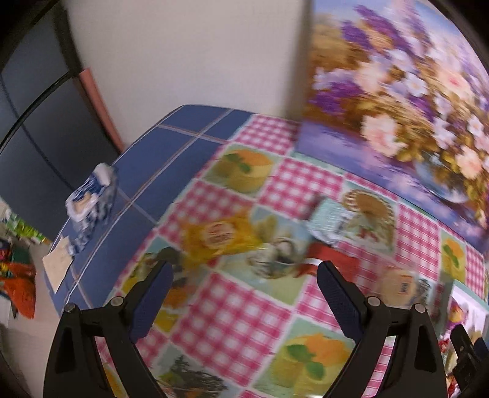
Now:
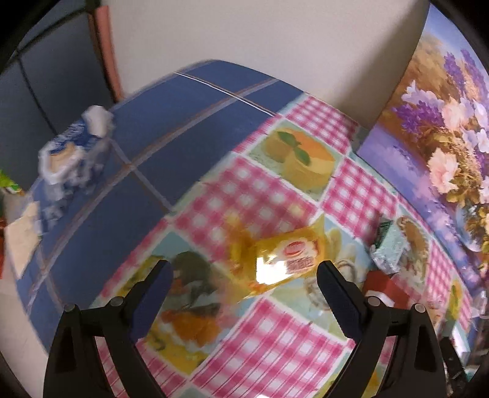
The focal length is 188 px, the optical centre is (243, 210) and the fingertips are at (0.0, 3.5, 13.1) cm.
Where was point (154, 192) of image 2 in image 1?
[146, 215]
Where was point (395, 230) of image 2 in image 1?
[329, 203]
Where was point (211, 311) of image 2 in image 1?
[180, 283]
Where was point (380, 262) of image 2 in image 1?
[317, 233]
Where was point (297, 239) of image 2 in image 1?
[218, 223]
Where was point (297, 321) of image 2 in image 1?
[242, 288]
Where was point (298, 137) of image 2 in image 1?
[242, 154]
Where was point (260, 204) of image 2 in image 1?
[210, 209]
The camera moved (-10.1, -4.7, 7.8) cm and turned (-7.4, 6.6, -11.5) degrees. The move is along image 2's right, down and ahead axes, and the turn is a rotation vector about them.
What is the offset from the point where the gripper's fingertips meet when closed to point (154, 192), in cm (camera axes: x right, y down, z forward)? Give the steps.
Match in image 1: (146, 215)
Lens distortion: too large to triangulate
Depth by eye ≈ 20.7 cm
Right of the camera ≈ -10.7 cm
Down from the camera ≈ -2.1 cm
From the fingertips = (right, down, depth) − fingertips = (-10.7, -2.1, 20.7) − (0.0, 3.5, 13.1) = (-10.7, -5.6, 7.6) cm
Between the fingers? no
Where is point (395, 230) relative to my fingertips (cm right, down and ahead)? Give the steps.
Match in image 1: (329, 203)
Lens distortion: too large to triangulate
Depth by eye ≈ 18.5 cm
Right of the camera ≈ 19.8 cm
Down from the camera ≈ 2.7 cm
From the fingertips = (right, down, depth) − fingertips = (19.8, 2.7, 18.5) − (0.0, 3.5, 13.1) = (19.8, -0.8, 5.4) cm
Between the fingers? no
